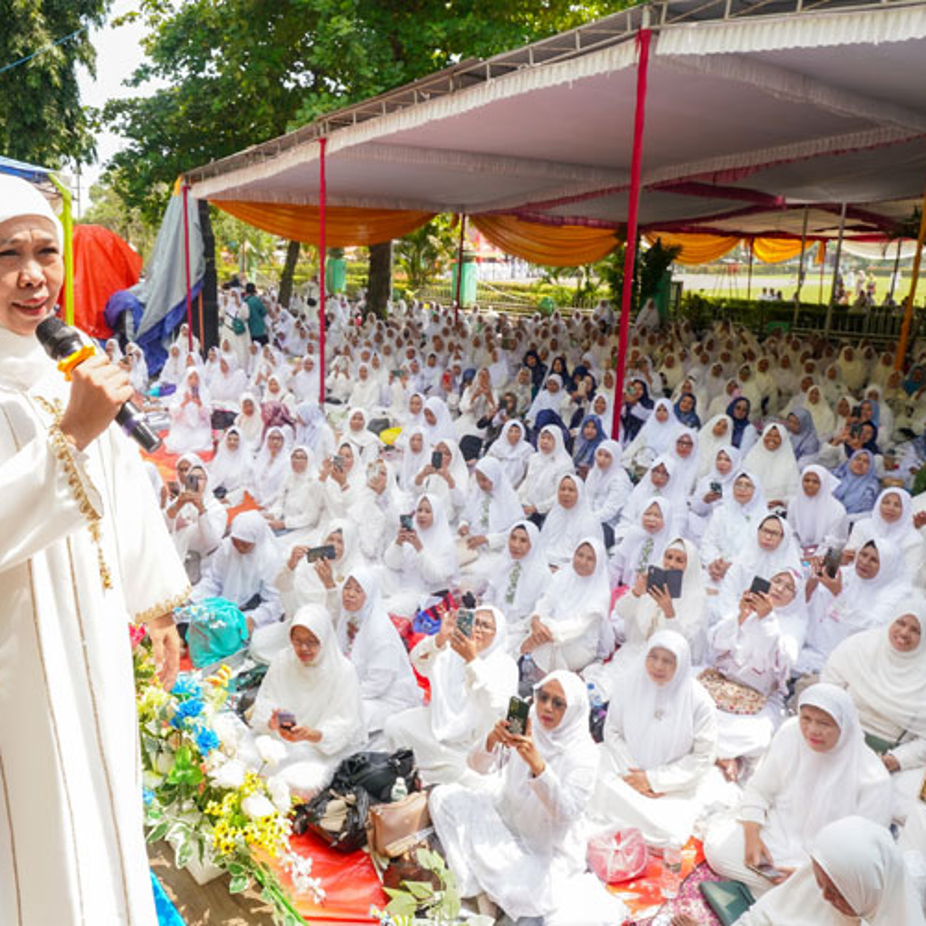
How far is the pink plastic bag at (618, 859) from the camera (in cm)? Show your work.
Opposite edges: (586, 856), (649, 856)
True span ≈ 24.2 cm
Apparent span = 649 - 586 = 63 px
Focal length ≈ 820 px
Distance = focal length × true span / apparent span = 820 × 24.2 / 63 = 315.0 cm
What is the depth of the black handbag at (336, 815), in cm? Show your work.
Opposite edges: (293, 819), (368, 819)
True span ≈ 29.6 cm
Apparent span = 368 - 293 = 75 px
Distance = focal length × true span / apparent span = 820 × 29.6 / 75 = 323.6 cm
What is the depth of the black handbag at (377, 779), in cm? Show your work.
Opposite edges: (327, 786), (417, 784)
True span ≈ 37.4 cm
Apparent span = √((417 - 327)² + (786 - 784)²) = 90 px
Distance = focal length × true span / apparent span = 820 × 37.4 / 90 = 340.8 cm
